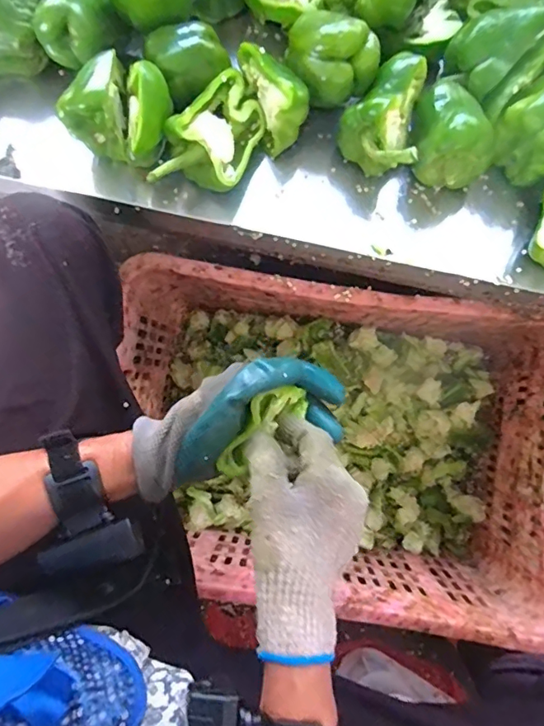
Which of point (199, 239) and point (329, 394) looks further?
point (199, 239)

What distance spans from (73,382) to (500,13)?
1.596 feet

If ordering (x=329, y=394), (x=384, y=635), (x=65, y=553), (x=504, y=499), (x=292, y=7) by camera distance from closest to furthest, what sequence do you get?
(x=65, y=553), (x=329, y=394), (x=292, y=7), (x=504, y=499), (x=384, y=635)

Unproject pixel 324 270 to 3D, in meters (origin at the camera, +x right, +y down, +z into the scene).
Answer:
(0.054, -0.096, 0.500)

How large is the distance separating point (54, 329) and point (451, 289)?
36.6 cm

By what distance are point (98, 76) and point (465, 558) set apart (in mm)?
727

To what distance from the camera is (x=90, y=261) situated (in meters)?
0.407

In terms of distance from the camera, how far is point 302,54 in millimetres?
434

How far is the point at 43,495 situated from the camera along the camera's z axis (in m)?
0.337

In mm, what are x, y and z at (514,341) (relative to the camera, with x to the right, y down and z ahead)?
(327, -28, 653)

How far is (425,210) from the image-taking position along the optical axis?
18.46 inches

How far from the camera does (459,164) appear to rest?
438mm

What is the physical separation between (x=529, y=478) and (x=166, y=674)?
1.467 feet

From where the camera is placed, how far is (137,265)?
0.515 metres

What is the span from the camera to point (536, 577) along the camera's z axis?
21.31 inches

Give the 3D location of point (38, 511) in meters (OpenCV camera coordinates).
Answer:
(-0.164, 0.104, 0.340)

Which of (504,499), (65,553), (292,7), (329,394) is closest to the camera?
(65,553)

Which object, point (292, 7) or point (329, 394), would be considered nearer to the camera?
point (329, 394)

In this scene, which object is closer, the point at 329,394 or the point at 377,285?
the point at 329,394

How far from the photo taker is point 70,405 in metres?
0.381

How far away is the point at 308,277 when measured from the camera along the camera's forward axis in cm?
51.2

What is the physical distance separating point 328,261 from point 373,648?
0.579 meters
